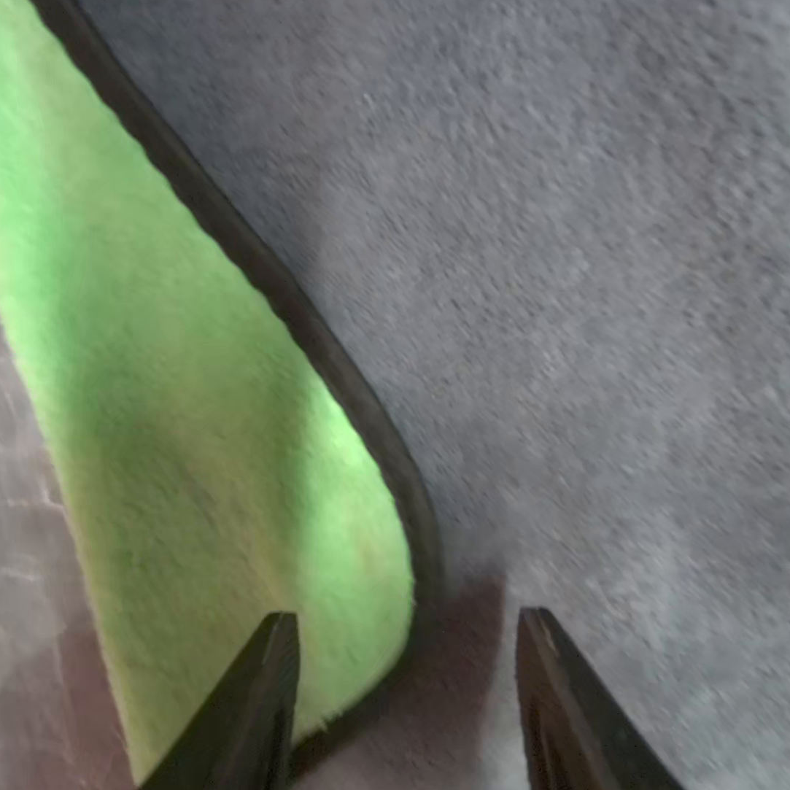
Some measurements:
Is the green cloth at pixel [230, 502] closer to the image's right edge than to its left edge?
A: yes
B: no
B
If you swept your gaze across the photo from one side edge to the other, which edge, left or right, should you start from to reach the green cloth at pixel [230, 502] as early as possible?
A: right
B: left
B
